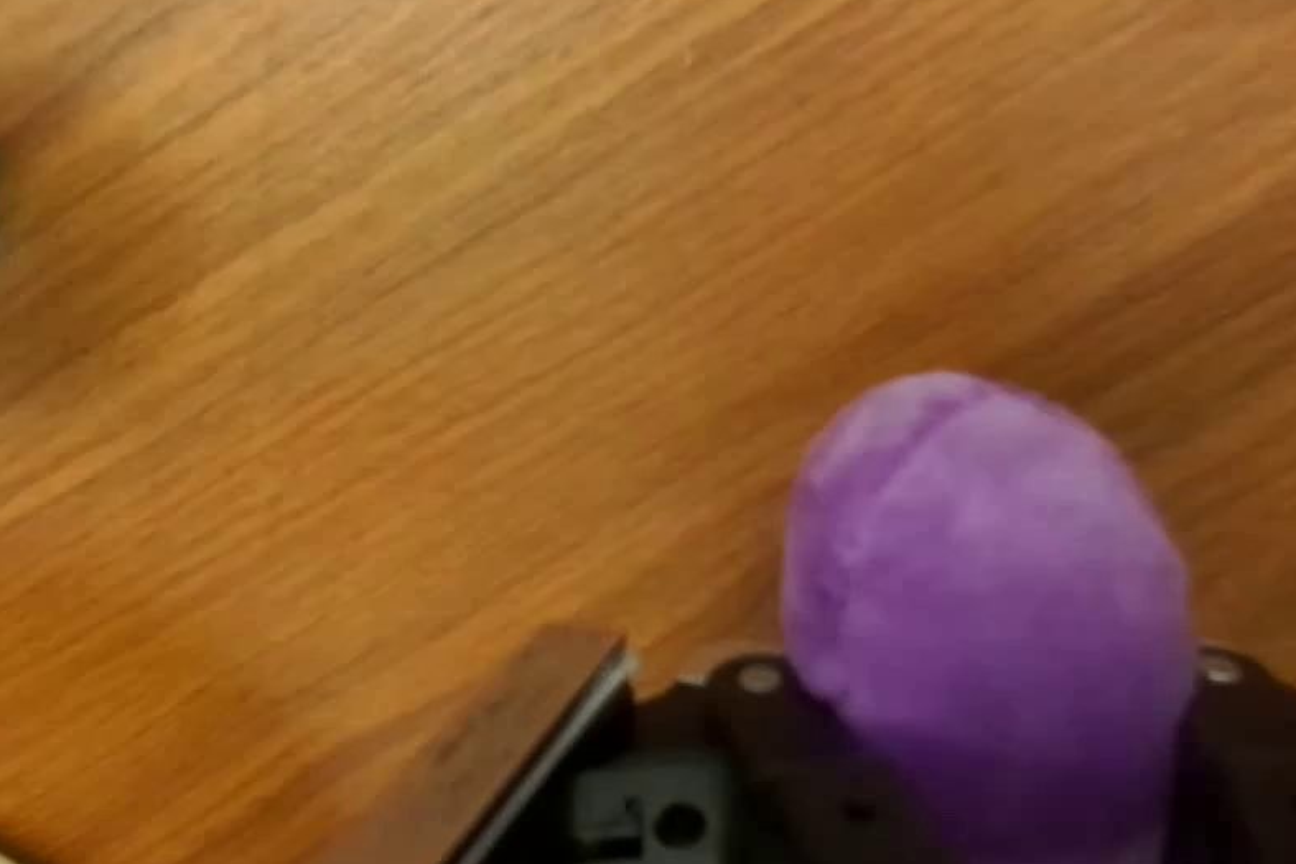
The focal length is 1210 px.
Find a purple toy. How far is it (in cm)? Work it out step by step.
Pixel: (983, 571)
Opposite edges: (785, 620), (1190, 632)
Size in pixels = √((1190 - 785)² + (632 - 620)²) = 405 px
Physical size ≈ 4.2 cm
Depth = focal length × physical size / size in pixels = 1210 × 4.2 / 405 = 12.5 cm
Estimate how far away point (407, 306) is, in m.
0.183
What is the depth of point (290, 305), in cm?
18.4
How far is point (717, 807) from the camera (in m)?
0.123
